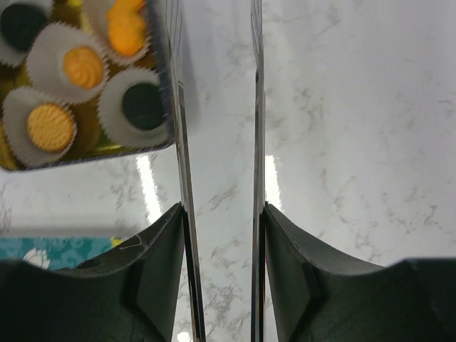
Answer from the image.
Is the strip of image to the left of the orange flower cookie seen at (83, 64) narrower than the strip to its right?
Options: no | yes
yes

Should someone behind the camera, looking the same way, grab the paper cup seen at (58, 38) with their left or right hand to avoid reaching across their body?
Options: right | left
left

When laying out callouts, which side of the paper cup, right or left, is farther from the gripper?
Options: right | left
left

